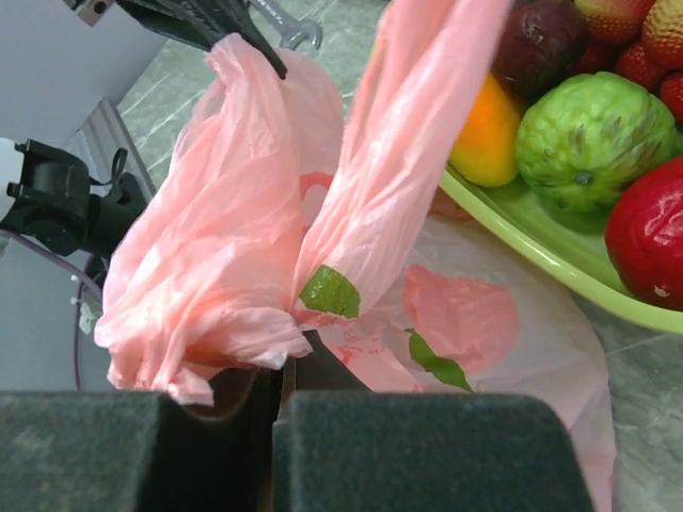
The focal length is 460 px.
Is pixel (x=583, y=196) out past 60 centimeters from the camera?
No.
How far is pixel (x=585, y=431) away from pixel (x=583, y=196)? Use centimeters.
12.5 centimeters.
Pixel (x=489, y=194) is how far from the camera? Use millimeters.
319 millimeters.
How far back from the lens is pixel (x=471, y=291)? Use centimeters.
28.4 centimeters.
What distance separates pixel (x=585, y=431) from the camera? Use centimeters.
25.4 centimeters.
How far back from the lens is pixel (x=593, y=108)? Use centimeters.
23.6 centimeters.
